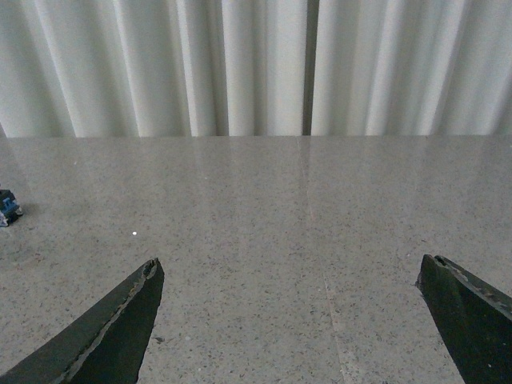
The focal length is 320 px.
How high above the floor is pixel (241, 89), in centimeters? 9 cm
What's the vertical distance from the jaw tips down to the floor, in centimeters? 16 cm
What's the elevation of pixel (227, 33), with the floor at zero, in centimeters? 20 cm
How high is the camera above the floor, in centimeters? 23 cm
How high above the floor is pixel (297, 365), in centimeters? 0 cm
